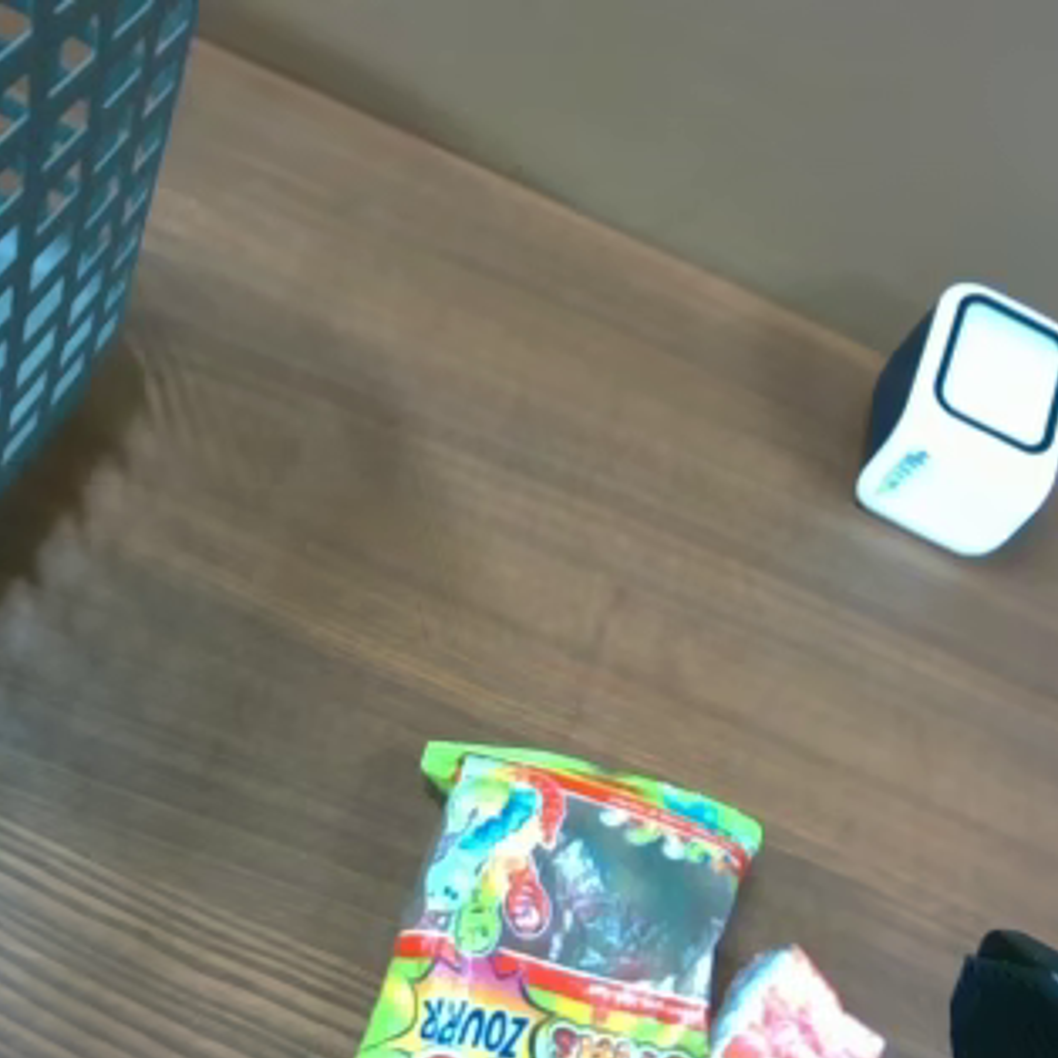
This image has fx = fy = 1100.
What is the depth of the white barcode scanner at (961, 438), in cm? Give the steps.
Actual size ≈ 13.9 cm
Opposite edges: (916, 529), (1028, 306)
Apparent size = √((1028 − 916)² + (529 − 306)²) = 250 px
Depth = focal length × actual size ÷ apparent size = 1100 × 13.9 ÷ 250 = 61.2 cm
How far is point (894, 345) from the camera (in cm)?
70.0
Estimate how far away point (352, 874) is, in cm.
40.8
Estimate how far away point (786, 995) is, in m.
0.396
